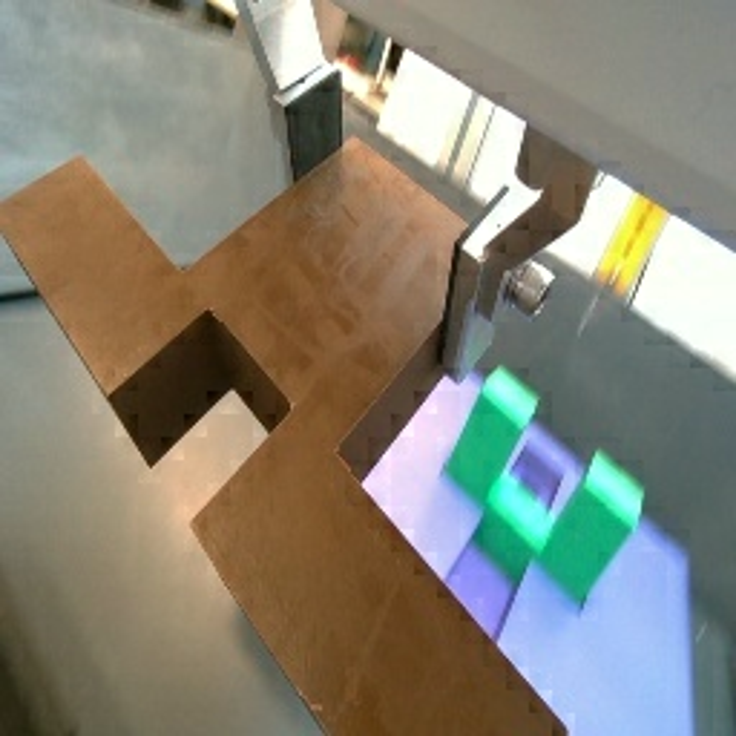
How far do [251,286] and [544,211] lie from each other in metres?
0.08

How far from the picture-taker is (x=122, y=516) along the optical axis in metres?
0.26

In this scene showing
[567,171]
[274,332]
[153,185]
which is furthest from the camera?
[153,185]

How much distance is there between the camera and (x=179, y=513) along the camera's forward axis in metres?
0.27

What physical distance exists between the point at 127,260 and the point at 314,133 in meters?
0.07

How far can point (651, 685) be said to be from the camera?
24.7 centimetres

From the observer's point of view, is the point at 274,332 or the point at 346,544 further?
the point at 274,332

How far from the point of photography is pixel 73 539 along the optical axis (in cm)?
23.6

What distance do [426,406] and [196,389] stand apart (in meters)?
0.24

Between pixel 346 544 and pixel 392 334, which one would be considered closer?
pixel 346 544

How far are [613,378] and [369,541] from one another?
41.4 centimetres

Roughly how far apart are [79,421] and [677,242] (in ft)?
1.84

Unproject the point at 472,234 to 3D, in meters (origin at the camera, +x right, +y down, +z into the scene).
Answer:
(0.028, -0.024, 0.109)

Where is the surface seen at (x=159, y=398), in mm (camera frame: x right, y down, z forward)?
(-56, 6, 125)

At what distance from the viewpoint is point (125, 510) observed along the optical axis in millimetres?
259

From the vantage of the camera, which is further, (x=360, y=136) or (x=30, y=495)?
(x=360, y=136)

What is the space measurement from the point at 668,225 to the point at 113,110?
0.56 metres

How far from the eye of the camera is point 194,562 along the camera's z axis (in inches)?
10.01

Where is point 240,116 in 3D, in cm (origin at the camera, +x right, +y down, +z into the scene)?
(-14.3, -22.5, 53.4)

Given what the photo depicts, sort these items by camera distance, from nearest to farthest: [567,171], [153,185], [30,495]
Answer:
1. [567,171]
2. [30,495]
3. [153,185]

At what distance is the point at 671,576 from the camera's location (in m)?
0.32

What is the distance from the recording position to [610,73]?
61mm

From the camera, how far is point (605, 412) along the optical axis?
1.426ft
